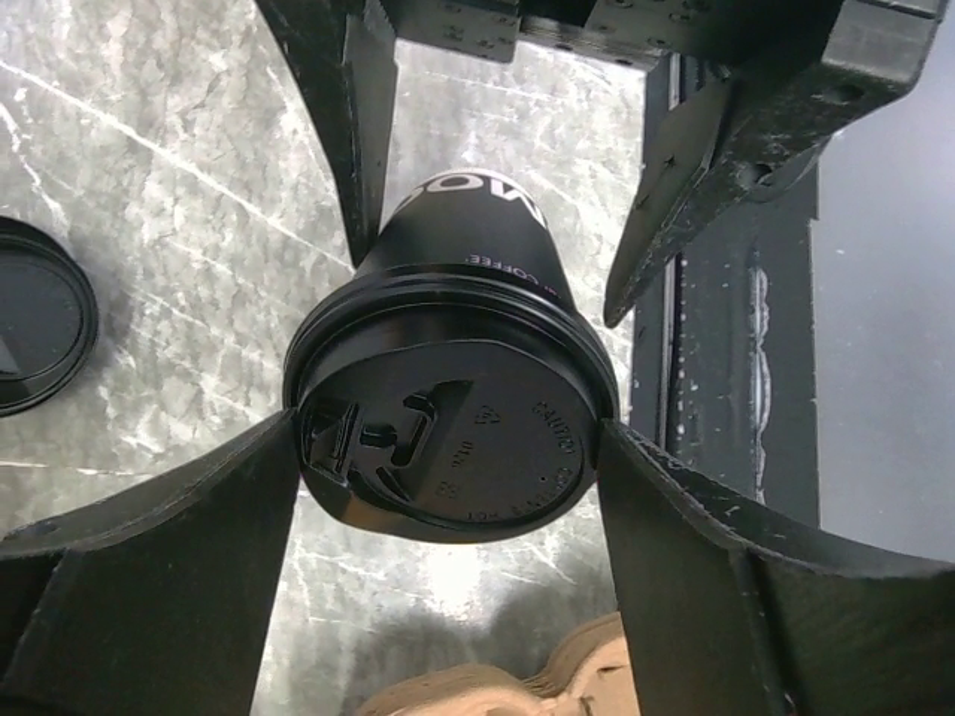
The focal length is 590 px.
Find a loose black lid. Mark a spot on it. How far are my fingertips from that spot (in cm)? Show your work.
Where the fingertips would meet: at (452, 431), depth ≈ 14.9 cm
Loose black lid: at (38, 336), depth ≈ 28.0 cm
Forward = object depth − fingertip depth = 28.0 − 14.9 = 13.1 cm
Right of the fingertips ≈ -20.6 cm
Down from the fingertips ≈ -3.0 cm
Total distance = √(forward² + right² + down²) = √(13.1² + (-20.6)² + (-3.0)²) = 24.6 cm
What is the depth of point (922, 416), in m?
0.463
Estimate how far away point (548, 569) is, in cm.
36.0
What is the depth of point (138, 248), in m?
0.325
